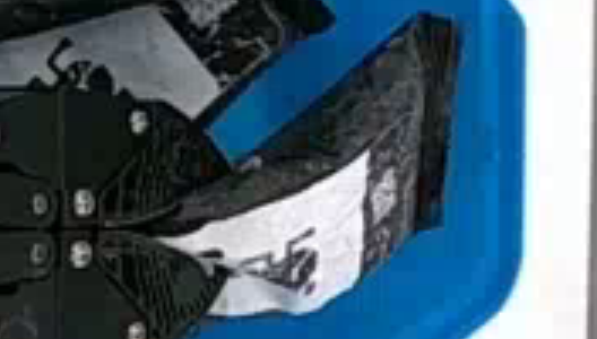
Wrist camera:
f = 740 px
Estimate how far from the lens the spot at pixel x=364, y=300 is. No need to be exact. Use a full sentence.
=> The z-distance from the camera to the spot at pixel x=364, y=300 is 28 cm.
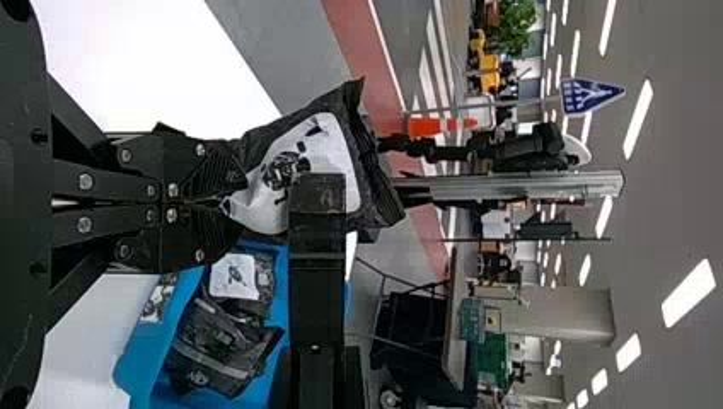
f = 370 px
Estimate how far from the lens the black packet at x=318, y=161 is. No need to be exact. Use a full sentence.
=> The z-distance from the camera to the black packet at x=318, y=161 is 18 cm.
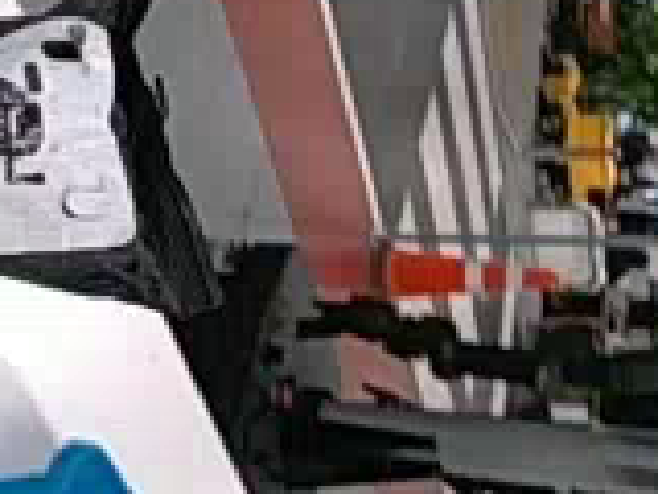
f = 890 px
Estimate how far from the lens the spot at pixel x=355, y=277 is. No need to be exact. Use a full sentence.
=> The z-distance from the camera to the spot at pixel x=355, y=277 is 390 cm.
